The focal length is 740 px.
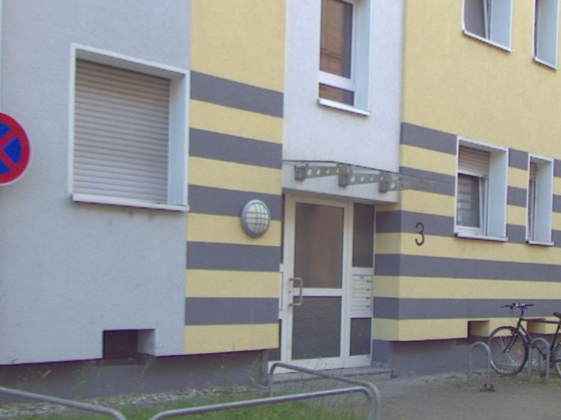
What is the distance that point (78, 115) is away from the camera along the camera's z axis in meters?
7.12

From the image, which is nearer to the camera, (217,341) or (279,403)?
(279,403)

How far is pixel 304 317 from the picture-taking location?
9.09 meters

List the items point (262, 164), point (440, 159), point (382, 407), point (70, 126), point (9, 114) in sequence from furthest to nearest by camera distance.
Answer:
point (440, 159) > point (262, 164) > point (382, 407) > point (70, 126) > point (9, 114)

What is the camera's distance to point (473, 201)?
11.8 meters

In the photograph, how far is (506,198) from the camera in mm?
11426

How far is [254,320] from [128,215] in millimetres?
1847

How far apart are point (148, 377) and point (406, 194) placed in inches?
168

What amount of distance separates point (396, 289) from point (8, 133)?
5431 mm

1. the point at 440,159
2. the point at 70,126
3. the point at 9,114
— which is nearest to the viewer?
the point at 9,114

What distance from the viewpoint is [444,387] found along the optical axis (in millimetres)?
8785

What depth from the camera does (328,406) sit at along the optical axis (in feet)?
22.7

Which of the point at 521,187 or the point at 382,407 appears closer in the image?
the point at 382,407

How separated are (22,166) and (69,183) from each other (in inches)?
21.8

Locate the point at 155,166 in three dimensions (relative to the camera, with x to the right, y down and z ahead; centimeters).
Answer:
(-128, -42, 765)

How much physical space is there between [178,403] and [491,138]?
21.8ft

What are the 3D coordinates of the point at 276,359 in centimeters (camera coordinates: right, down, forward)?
(-5, 173, 877)

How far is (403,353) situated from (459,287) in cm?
132

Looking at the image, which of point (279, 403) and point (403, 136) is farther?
point (403, 136)

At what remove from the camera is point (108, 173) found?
727cm

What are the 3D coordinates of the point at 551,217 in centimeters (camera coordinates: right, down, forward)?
(442, 14, 1228)

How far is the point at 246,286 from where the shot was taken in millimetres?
7970

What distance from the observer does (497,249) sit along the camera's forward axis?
1117cm
